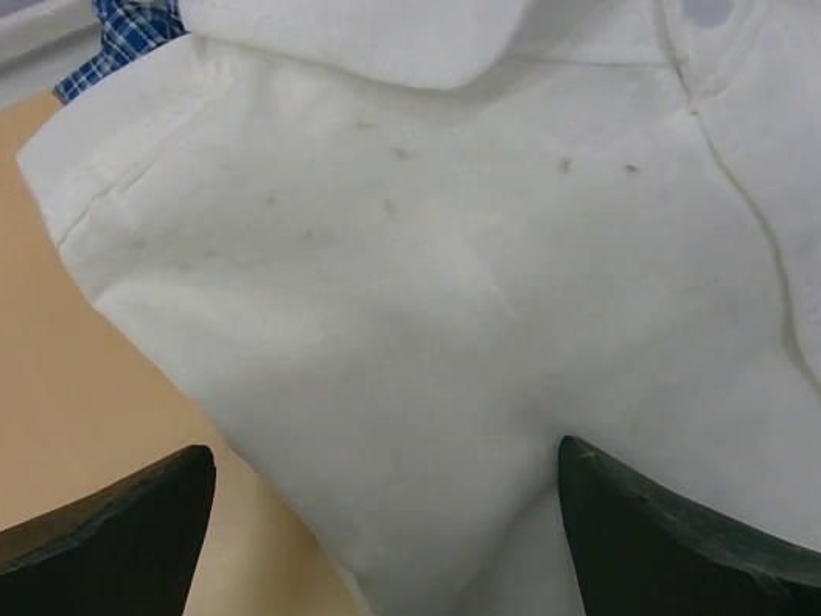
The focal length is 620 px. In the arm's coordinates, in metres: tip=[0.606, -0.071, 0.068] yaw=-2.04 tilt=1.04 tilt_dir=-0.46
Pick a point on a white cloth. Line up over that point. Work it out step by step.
White cloth: pixel (405, 287)
Spot straight below the gripper: (384, 457)
Gap right in the picture ≈ 0.006 m
Gap up in the picture ≈ 0.040 m
Picture right, in the arm's axes = (cos(yaw), sin(yaw)) = (cos(-2.04), sin(-2.04)) = (-0.452, -0.892)
Picture up, in the arm's axes = (-sin(yaw), cos(yaw)) = (0.892, -0.452)
Move = gap right · picture right + gap up · picture up = 0.006 · (-0.452, -0.892) + 0.040 · (0.892, -0.452) = (0.033, -0.023) m
Target = tip + move = (0.606, -0.071) + (0.033, -0.023) = (0.639, -0.094) m
Length of the move = √(0.033² + (-0.023)²) = 0.040 m
Lined up to begin with (within 0.02 m)? 0.040 ≥ 0.02, so no
